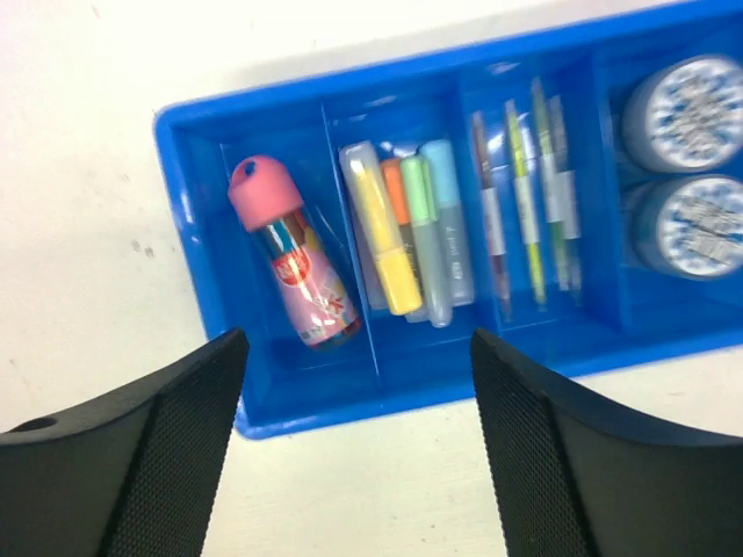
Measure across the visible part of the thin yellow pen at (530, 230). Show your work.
Physical span ≈ 15.8 cm
Endpoints: (508, 101), (543, 307)
Apparent span = √((543 - 508)² + (307 - 101)²) = 209 px
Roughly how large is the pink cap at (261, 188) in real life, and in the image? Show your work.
Physical span ≈ 4.2 cm
Endpoints: (232, 203), (289, 175)
Apparent span = √((289 - 232)² + (203 - 175)²) = 64 px
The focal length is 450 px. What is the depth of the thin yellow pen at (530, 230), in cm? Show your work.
Depth = focal length · physical span / apparent span = 450 · 15.8 / 209 = 34.0 cm
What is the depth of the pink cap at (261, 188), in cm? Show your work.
Depth = focal length · physical span / apparent span = 450 · 4.2 / 64 = 29.5 cm
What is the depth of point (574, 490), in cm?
7.1
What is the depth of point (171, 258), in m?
0.35
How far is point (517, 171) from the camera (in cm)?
33.3
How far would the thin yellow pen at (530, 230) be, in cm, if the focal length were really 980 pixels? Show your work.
Depth = focal length · physical span / apparent span = 980 · 15.8 / 209 = 74.1 cm
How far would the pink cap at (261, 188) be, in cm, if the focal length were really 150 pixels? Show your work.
Depth = focal length · physical span / apparent span = 150 · 4.2 / 64 = 9.8 cm
